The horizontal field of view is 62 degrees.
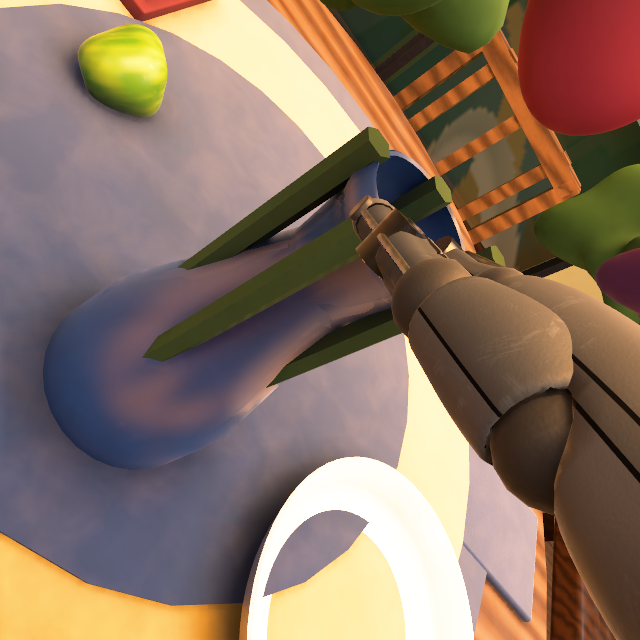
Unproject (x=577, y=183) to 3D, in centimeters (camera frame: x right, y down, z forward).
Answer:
(63.8, -33.8, 133.0)

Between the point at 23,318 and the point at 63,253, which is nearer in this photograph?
the point at 23,318

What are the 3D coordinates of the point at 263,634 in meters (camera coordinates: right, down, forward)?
(-0.043, 0.238, 0.407)

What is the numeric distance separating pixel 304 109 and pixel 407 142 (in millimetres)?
308

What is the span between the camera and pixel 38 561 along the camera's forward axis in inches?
12.54

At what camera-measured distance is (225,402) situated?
0.309 meters

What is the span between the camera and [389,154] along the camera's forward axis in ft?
0.757

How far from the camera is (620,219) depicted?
0.275 meters

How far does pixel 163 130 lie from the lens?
0.513 meters

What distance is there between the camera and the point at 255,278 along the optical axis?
243 millimetres

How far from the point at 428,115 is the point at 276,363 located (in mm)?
1318

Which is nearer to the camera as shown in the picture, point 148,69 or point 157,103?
point 148,69

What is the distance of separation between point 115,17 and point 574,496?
59.8cm

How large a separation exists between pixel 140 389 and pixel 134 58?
0.299 m

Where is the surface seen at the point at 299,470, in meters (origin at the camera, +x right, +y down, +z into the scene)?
(-0.019, 0.137, 0.488)

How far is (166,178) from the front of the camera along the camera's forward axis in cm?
49.5

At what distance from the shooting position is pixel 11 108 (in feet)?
1.331

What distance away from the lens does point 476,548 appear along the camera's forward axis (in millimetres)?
657

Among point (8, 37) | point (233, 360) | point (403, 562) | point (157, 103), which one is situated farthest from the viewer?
point (403, 562)

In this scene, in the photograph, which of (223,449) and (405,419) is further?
(405,419)

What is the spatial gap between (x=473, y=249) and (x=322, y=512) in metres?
0.680

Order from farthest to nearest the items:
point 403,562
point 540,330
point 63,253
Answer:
point 403,562, point 63,253, point 540,330

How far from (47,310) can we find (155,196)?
154mm
